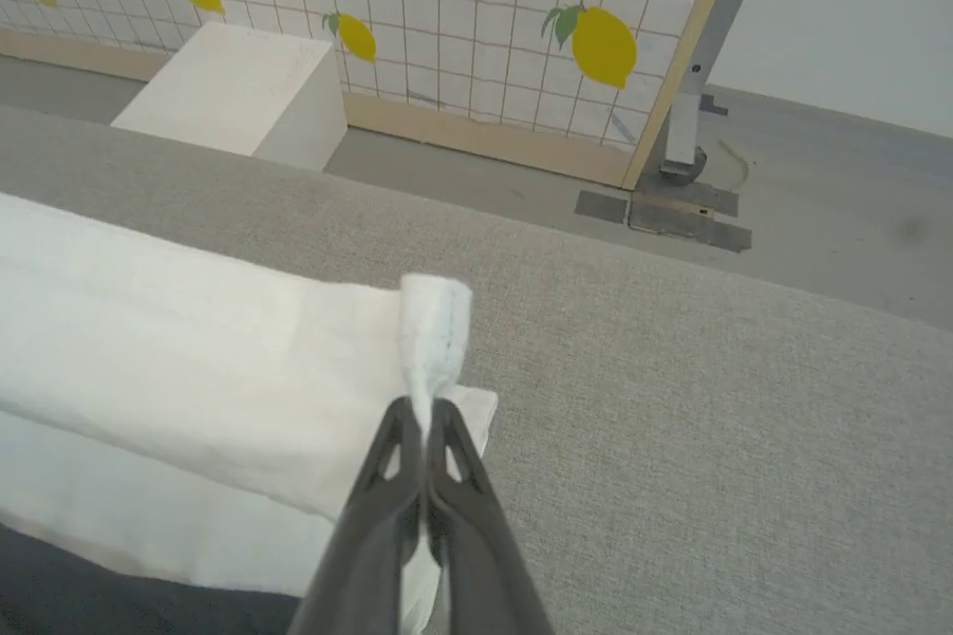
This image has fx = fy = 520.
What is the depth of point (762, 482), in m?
0.217
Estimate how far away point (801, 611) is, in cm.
19.1
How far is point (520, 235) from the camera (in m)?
0.306
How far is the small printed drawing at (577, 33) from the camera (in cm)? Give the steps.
Real span ≈ 12.3 cm
Edge pixels: (546, 18), (635, 63)
Span in the image = sqrt((635 - 546)^2 + (63 - 18)^2) = 100 px
Distance from the camera = focal length * real span / span in the image = 520 * 12.3 / 100 = 64.0 cm
